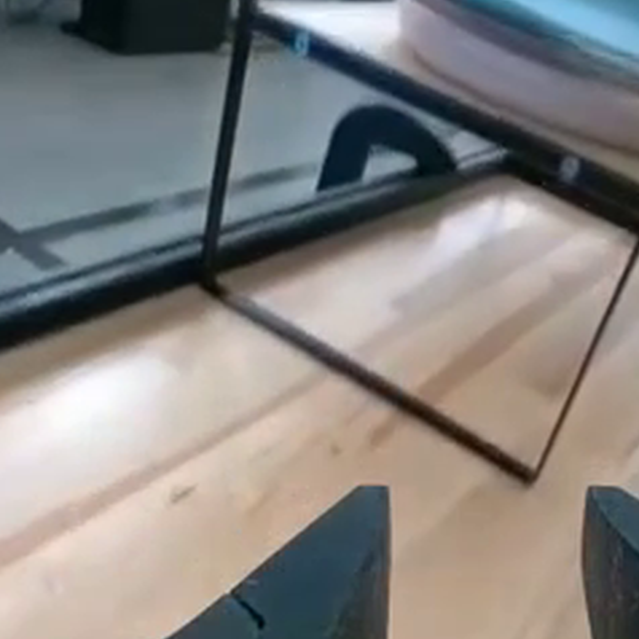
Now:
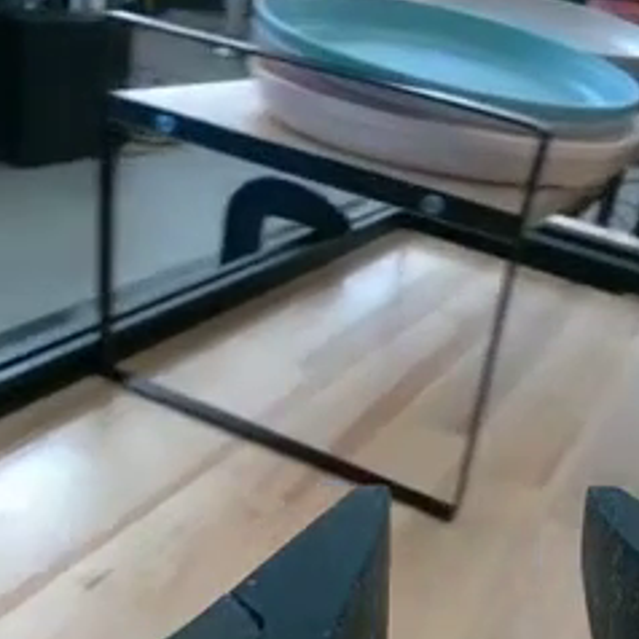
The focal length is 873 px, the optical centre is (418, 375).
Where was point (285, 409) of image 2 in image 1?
[376, 346]
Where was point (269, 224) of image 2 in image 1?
[376, 152]
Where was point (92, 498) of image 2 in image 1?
[182, 410]
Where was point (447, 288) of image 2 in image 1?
[543, 243]
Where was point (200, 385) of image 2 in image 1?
[295, 310]
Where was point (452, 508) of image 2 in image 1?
[533, 474]
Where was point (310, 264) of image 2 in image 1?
[410, 199]
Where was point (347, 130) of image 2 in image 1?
[489, 75]
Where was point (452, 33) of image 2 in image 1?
out of view
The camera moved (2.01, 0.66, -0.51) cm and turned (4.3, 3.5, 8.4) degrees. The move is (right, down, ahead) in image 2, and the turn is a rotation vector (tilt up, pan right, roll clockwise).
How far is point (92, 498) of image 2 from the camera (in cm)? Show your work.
In image 1: (182, 410)
Lens distortion: small
Without the rotation = (182, 410) rotated by (-4.3, -3.5, -8.4) degrees = (135, 516)
Shift in x = 135 - 92 = 43 px
Pixels from centre = 135 - 418 = -283 px
Depth = (focal length * move right - pixels from centre * move ahead) / shift = (873 * 2.01 - (-283) * (-0.51)) / 43 = (1754.73 - 144.33) / 43 = 1610.4 / 43 = 37.5 cm
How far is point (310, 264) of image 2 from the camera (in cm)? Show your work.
In image 1: (410, 199)
Lens distortion: small
Without the rotation = (410, 199) rotated by (-4.3, -3.5, -8.4) degrees = (336, 273)
Shift in x = 336 - 310 = 26 px
Pixels from centre = 336 - 418 = -82 px
Depth = (focal length * move right - pixels from centre * move ahead) / shift = (873 * 2.01 - (-82) * (-0.51)) / 26 = (1754.73 - 41.82) / 26 = 1712.91 / 26 = 65.9 cm
